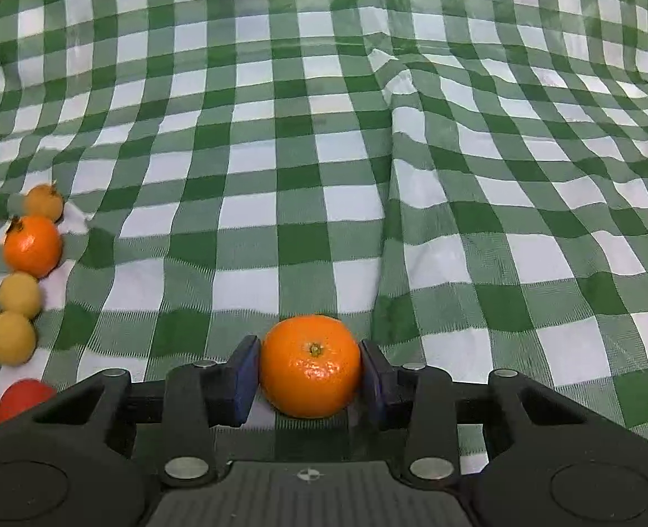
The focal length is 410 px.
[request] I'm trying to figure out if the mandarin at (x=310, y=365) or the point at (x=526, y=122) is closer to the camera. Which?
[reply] mandarin at (x=310, y=365)
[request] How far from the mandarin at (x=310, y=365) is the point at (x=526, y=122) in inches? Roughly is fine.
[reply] 12
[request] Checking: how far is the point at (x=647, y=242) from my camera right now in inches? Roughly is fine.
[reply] 8
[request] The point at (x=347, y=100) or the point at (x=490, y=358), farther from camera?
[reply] point at (x=347, y=100)
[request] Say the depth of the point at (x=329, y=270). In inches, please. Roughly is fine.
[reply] 8
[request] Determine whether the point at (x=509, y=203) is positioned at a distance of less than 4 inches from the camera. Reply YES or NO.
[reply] NO.
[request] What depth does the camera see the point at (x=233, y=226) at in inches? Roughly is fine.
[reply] 9
